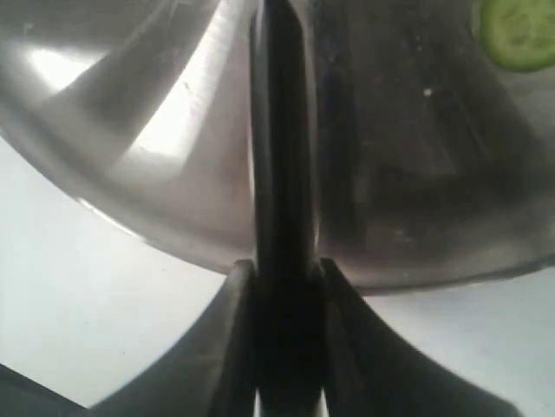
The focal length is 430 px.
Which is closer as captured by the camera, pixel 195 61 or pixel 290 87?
pixel 290 87

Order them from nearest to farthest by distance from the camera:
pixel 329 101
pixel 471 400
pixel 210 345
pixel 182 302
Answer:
pixel 471 400 < pixel 210 345 < pixel 329 101 < pixel 182 302

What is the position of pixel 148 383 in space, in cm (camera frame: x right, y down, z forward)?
(-2.1, 3.2, 7.1)

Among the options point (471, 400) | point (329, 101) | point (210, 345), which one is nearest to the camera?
point (471, 400)

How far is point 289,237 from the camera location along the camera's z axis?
0.097 metres

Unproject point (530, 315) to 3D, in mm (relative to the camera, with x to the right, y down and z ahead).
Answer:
(82, 41, 139)

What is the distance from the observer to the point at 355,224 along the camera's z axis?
0.449 ft

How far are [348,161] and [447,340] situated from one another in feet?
0.247

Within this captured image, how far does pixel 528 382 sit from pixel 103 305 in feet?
0.560

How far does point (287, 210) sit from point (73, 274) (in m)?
0.135

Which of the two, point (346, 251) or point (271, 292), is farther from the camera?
point (346, 251)

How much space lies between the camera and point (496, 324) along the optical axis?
0.472 feet

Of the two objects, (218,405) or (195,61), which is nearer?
(218,405)

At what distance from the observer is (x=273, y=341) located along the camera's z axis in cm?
9.7

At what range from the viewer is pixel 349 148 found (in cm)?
13.0

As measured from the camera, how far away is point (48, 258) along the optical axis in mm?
191

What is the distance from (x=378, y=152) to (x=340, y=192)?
1.7 centimetres

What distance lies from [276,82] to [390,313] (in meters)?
0.095

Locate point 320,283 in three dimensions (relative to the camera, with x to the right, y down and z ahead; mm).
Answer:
(11, 24, 108)

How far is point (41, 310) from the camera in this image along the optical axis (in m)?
0.206

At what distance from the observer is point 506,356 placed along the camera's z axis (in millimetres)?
147

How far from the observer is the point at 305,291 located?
9.8 centimetres
